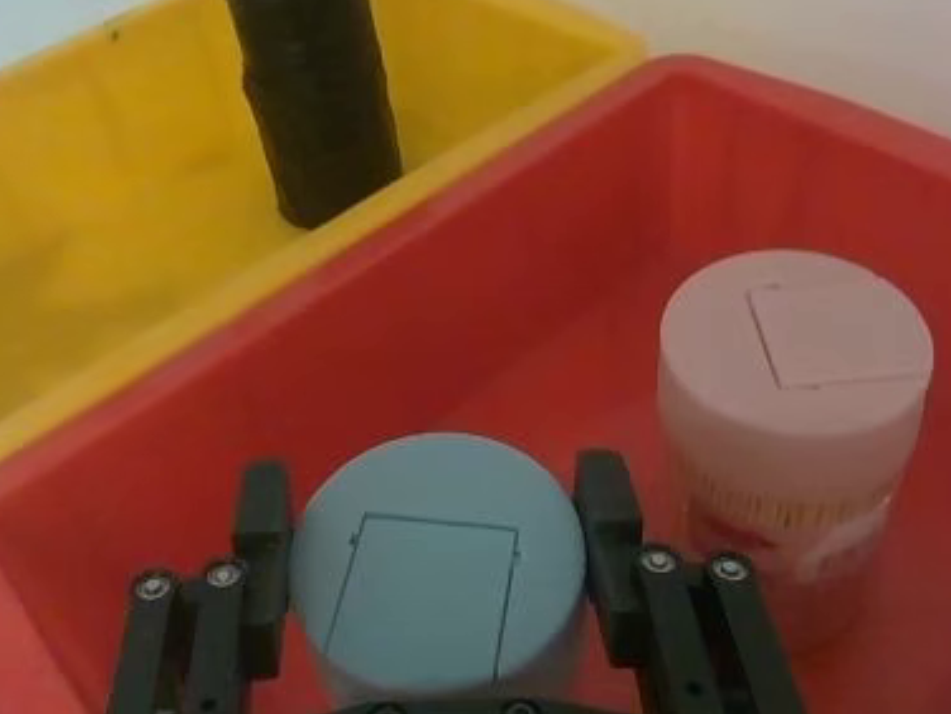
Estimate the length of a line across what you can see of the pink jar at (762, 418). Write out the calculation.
Real span ≈ 4.6 cm
Opposite edges: (658, 392), (911, 456)
Apparent span = √((911 − 658)² + (456 − 392)²) = 261 px
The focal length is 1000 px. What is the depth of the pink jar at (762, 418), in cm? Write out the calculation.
Distance from the camera = focal length × real span ÷ apparent span = 1000 × 4.6 ÷ 261 = 17.6 cm
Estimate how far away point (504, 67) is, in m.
0.347
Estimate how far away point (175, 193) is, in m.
0.391
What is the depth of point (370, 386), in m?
0.261
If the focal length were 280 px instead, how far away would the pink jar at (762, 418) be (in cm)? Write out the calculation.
Distance from the camera = focal length × real span ÷ apparent span = 280 × 4.6 ÷ 261 = 4.9 cm
